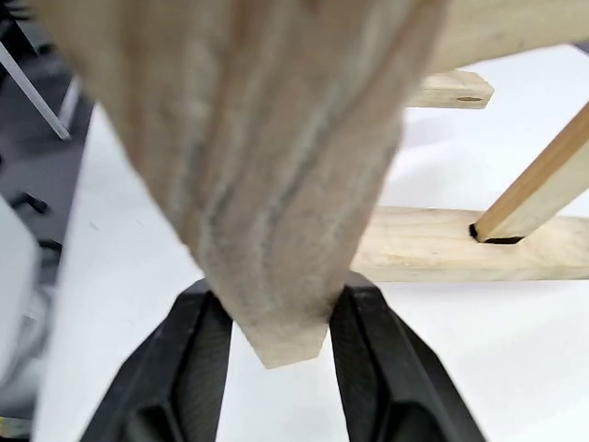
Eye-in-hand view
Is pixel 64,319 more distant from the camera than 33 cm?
No
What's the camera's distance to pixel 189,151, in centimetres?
Somewhere near 4.8 cm.
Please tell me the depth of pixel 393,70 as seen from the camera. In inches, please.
Somewhere near 1.7 in.
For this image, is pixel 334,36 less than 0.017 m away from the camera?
No
